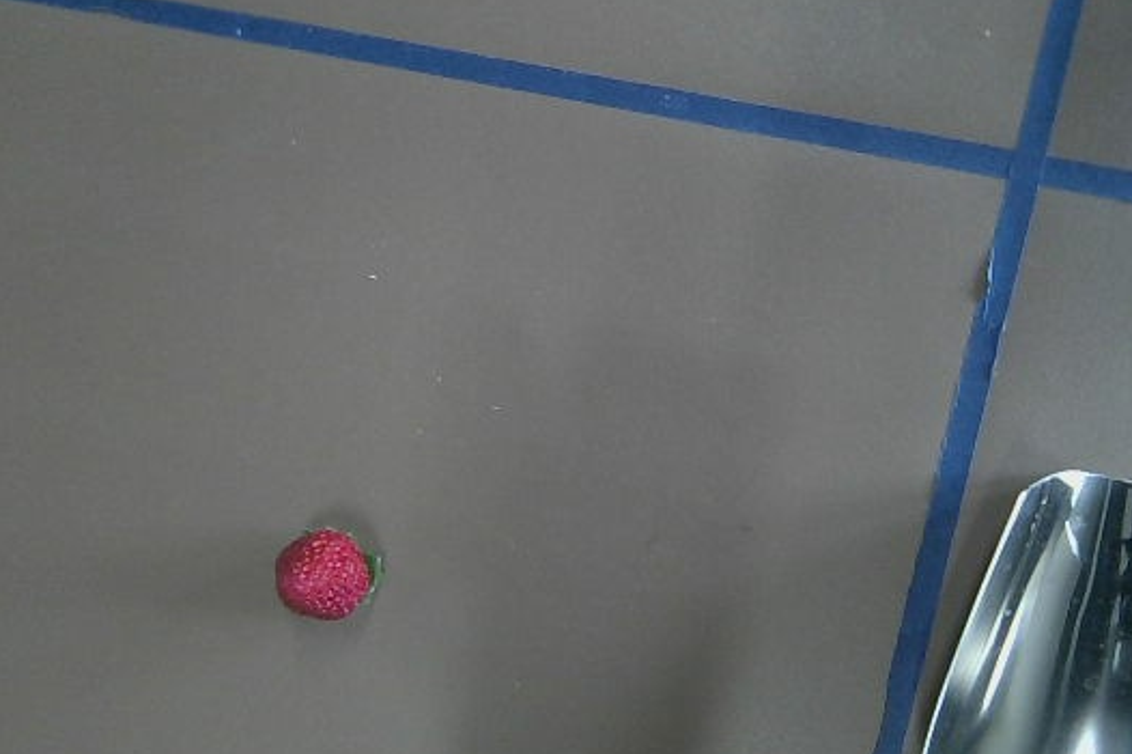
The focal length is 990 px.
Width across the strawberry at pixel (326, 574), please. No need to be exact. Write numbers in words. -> thirty-one millimetres
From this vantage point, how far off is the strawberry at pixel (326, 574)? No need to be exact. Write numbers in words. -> three hundred thirty-nine millimetres
